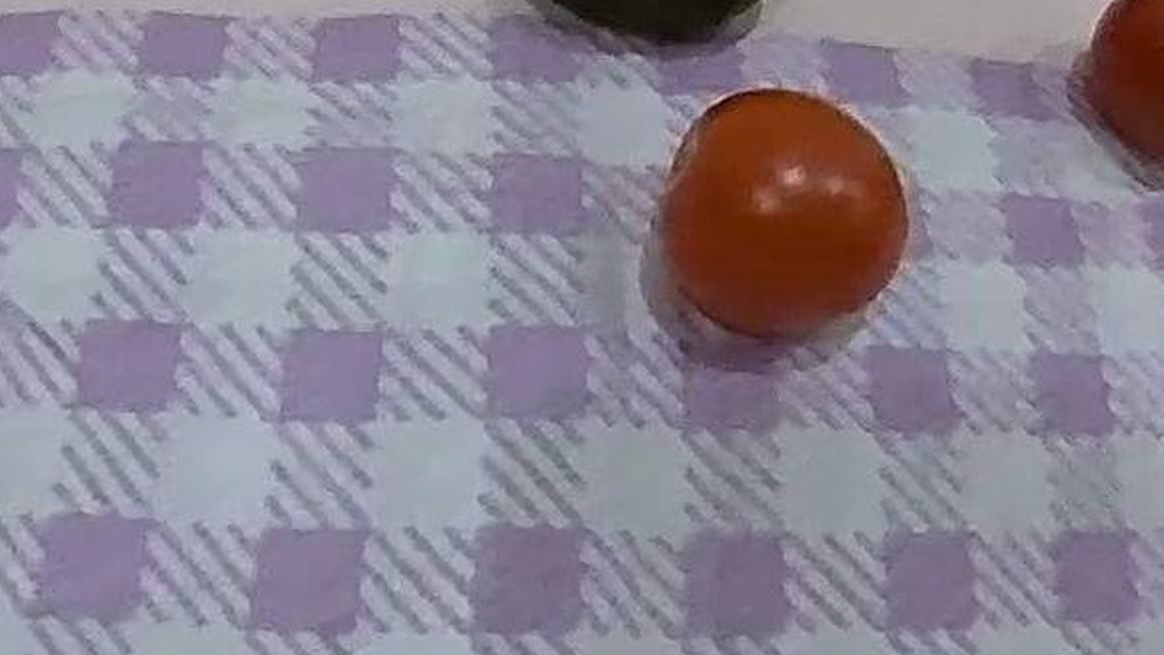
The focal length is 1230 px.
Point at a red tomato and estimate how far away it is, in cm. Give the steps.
Position in the image: (779, 194)
Opposite edges: (783, 90), (783, 336)
Size in pixels = 336 - 90 = 246 px
Real size ≈ 3.0 cm
Distance = focal length × real size / size in pixels = 1230 × 3.0 / 246 = 15.0 cm
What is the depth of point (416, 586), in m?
0.14
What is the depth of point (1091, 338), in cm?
15.9
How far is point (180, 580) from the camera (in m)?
0.14
